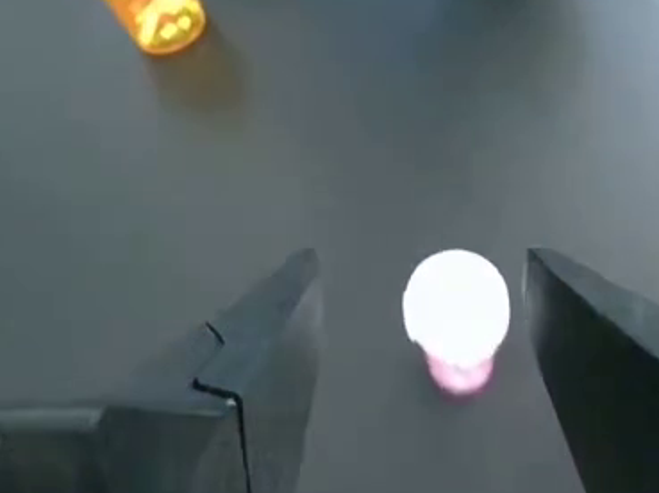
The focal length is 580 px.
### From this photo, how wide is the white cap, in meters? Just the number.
0.027

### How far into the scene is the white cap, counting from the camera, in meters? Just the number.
0.147

